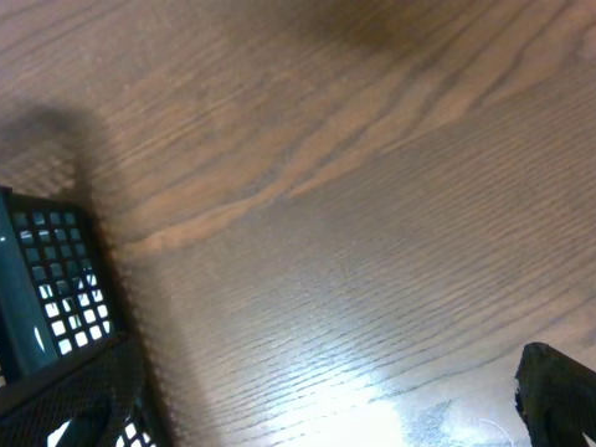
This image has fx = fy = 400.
**Question:** How far ahead of the fingertips, along the approach axis, is the dark perforated basket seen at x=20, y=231?
A) 15.0 centimetres B) 58.7 centimetres C) 29.6 centimetres D) 7.6 centimetres
**Answer:** A

**Question:** how much left or right till im lined up with the dark perforated basket
A) 19.1 centimetres right B) 19.1 centimetres left
**Answer:** B

